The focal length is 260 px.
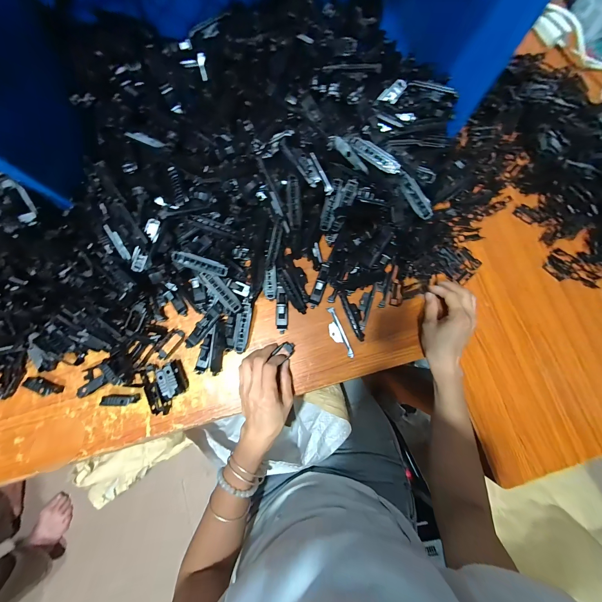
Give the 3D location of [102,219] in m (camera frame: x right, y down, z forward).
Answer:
(-0.265, -0.109, 0.343)

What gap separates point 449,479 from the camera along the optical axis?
0.350m

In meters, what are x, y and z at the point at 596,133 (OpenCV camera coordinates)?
(0.469, -0.267, 0.407)

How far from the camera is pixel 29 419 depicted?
377mm

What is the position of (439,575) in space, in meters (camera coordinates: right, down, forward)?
(0.116, 0.230, 0.215)

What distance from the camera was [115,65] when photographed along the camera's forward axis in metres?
0.390

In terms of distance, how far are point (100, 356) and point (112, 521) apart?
0.870 meters

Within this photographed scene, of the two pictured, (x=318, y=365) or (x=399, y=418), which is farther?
(x=399, y=418)

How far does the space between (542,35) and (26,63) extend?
2.847 feet

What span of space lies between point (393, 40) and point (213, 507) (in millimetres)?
805

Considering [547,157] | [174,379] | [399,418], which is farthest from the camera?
[399,418]

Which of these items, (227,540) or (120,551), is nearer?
(227,540)

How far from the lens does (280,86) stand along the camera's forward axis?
1.214 feet

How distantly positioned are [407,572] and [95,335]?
45.2 cm

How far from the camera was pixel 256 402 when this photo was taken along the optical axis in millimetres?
332

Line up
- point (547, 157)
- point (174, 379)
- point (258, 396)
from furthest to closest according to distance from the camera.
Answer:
point (547, 157) → point (174, 379) → point (258, 396)

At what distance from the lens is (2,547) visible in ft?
2.725

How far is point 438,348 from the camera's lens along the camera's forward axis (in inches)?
13.89

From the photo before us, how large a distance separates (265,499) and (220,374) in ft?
0.755

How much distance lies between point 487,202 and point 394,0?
385mm

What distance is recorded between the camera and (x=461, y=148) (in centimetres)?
44.3

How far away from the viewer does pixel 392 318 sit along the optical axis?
0.404 m

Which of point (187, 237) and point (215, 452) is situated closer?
point (187, 237)
